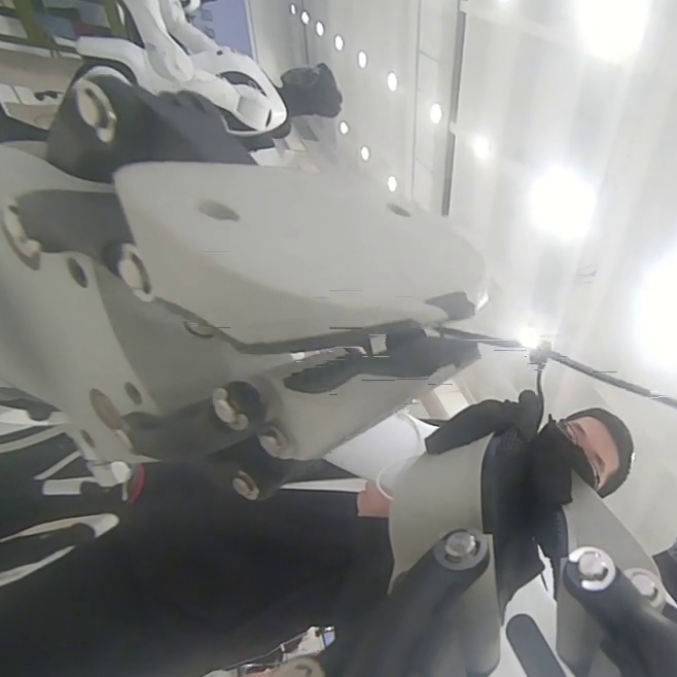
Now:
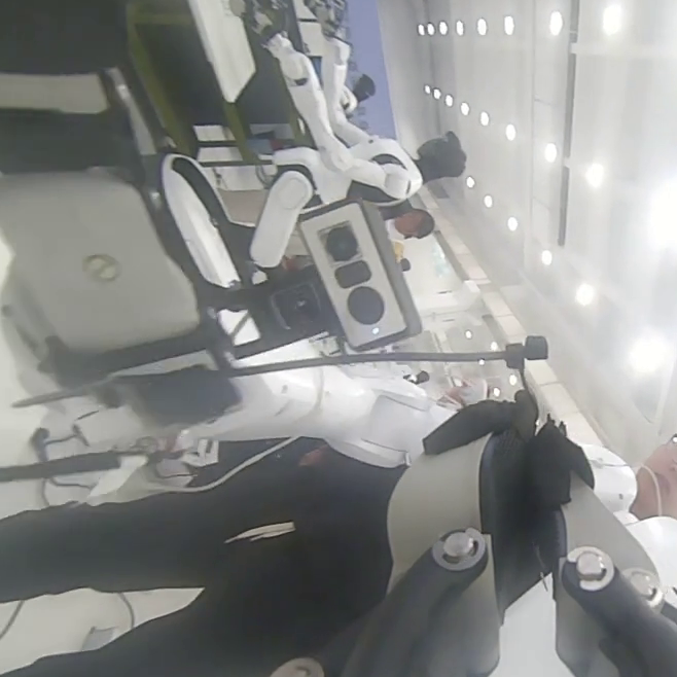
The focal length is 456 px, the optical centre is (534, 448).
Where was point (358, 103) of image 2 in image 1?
[202, 3]
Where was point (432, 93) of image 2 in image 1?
[299, 15]
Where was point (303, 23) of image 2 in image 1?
out of view
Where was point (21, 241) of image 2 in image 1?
out of view
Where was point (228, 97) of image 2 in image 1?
out of view
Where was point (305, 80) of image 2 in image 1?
out of view
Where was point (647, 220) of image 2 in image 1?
[532, 204]
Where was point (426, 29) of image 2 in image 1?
out of view
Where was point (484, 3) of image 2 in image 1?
out of view
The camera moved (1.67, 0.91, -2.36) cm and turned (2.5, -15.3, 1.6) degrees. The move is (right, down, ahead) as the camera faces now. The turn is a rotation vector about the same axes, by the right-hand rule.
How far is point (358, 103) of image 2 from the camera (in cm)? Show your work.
Same point in image 1: (202, 3)
Lens distortion: small
With the camera's turn undone = (202, 3) rotated by (-2.5, 15.3, -1.6) degrees = (360, 102)
Disparity in x = 360 - 358 = 2 px, too small to triangulate
Estimated depth ~ 468.7 cm
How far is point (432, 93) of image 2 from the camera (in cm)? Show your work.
Same point in image 1: (299, 15)
Lens distortion: small
With the camera's turn undone = (299, 15) rotated by (-2.5, 15.3, -1.6) degrees = (433, 92)
Disparity in x = 433 - 432 = 1 px, too small to triangulate
Estimated depth ~ 630.7 cm
